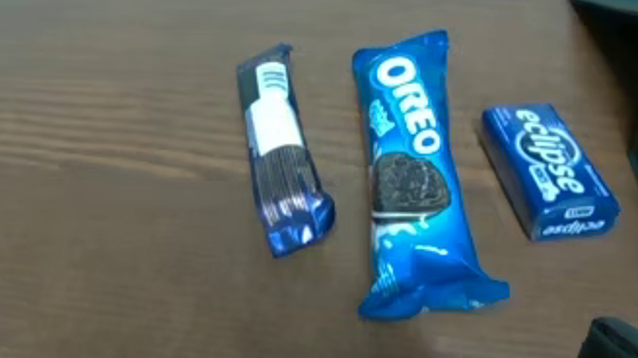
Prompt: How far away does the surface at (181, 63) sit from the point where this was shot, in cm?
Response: Maybe 40.8 cm.

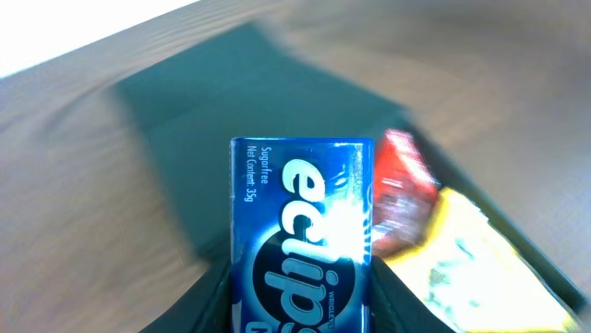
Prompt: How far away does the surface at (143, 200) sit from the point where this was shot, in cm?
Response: Maybe 28.9 cm.

